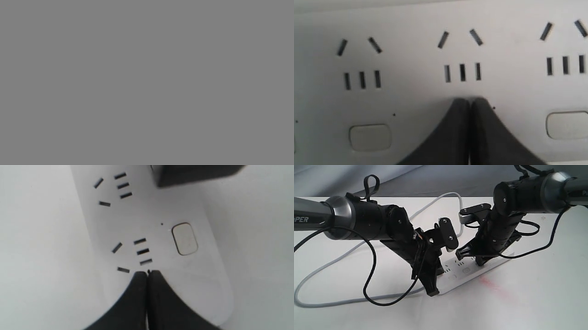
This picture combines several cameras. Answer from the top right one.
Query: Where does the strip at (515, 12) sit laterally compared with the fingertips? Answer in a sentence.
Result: My estimate is 18 mm to the right.
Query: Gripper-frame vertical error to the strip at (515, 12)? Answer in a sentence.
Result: I'd say 48 mm up.
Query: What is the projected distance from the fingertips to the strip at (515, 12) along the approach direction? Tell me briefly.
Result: Around 13 mm to go.
